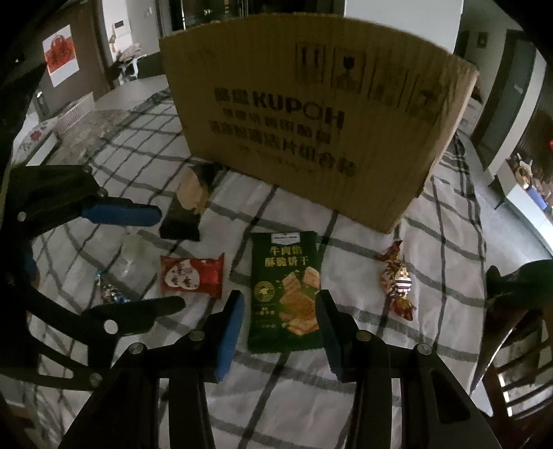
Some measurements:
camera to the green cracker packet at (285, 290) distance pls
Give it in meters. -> ~0.135 m
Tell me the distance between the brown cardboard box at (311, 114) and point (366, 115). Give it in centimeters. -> ~3.5 cm
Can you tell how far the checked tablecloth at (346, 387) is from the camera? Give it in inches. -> ~4.3 in
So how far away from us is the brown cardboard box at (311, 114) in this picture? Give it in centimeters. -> ~11.4 cm
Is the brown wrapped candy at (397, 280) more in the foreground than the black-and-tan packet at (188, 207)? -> Yep
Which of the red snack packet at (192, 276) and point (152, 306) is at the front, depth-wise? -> Point (152, 306)
